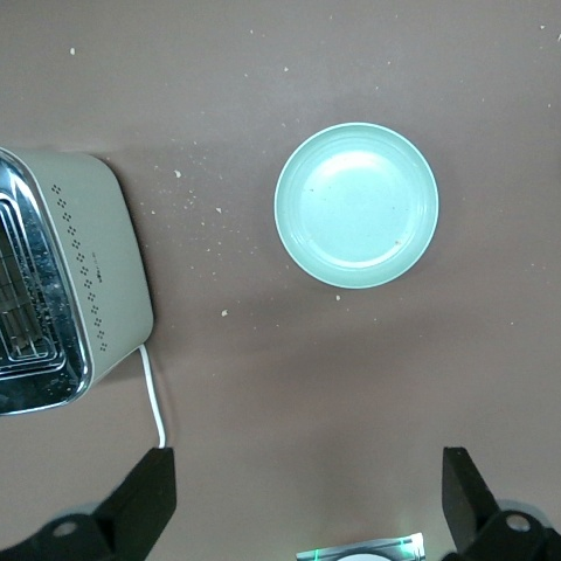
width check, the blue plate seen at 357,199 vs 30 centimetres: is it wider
no
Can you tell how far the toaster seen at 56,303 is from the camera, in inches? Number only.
15.9
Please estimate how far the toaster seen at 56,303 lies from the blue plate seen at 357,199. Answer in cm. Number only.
34.0
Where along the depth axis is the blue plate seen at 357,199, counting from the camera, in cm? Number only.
56.1
